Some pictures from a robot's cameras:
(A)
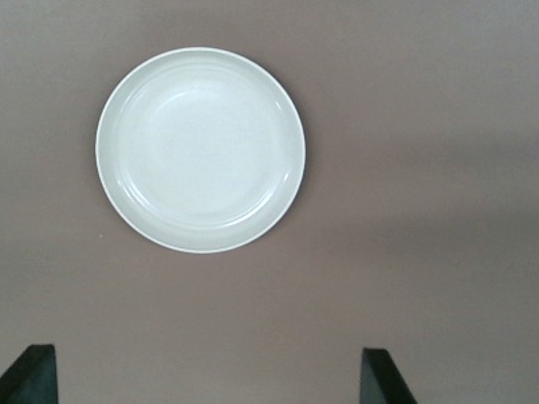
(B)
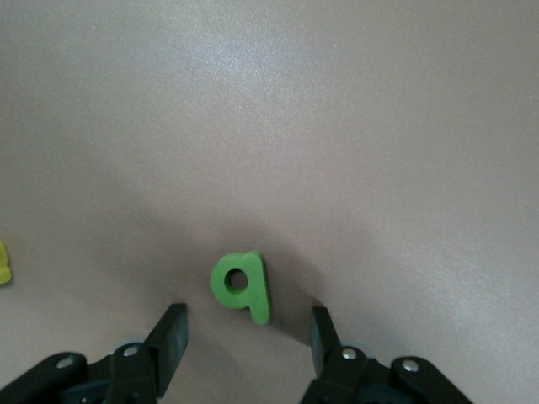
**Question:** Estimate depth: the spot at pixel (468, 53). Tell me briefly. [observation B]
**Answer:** About 5.6 in from the camera.

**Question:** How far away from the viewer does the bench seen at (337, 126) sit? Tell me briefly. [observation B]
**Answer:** Depth: 5.8 in.

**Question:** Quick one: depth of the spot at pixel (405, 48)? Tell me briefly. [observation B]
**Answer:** Depth: 5.6 in.

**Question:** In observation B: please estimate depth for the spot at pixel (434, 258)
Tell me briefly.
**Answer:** Roughly 5.9 in from the viewpoint.

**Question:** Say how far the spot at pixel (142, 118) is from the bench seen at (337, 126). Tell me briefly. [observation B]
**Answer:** Roughly 3.5 in in a straight line.

